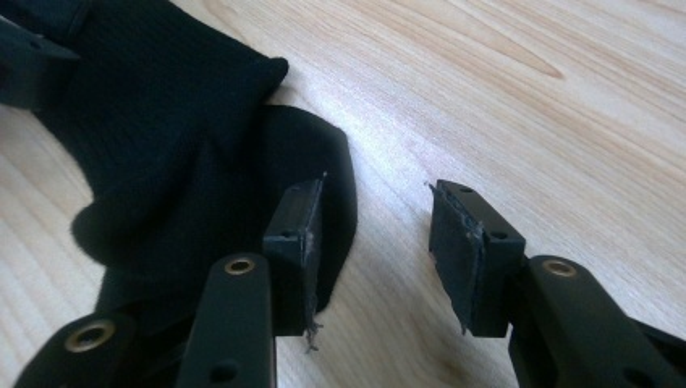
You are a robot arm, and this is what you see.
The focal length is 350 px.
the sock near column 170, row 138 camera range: 4.4 inches.
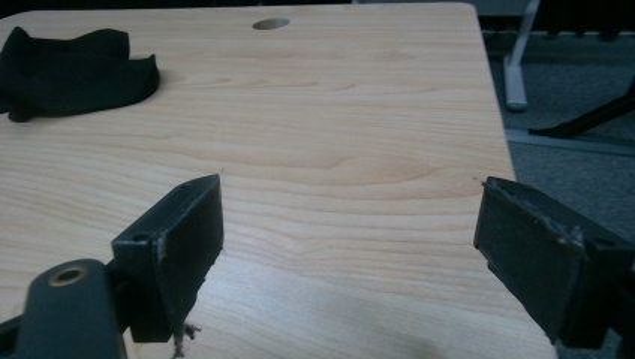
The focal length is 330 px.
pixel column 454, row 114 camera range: 9.1 inches.
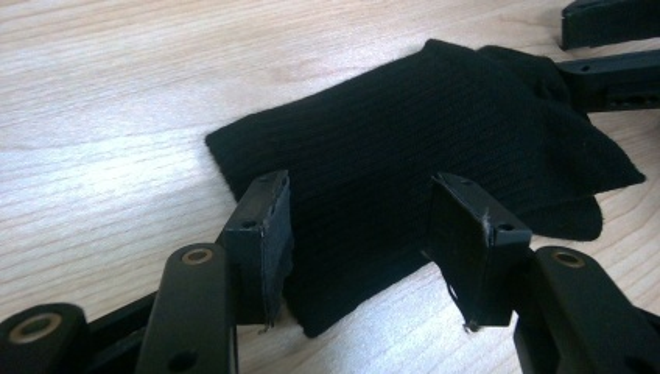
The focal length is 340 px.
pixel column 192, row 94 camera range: 4.7 inches.
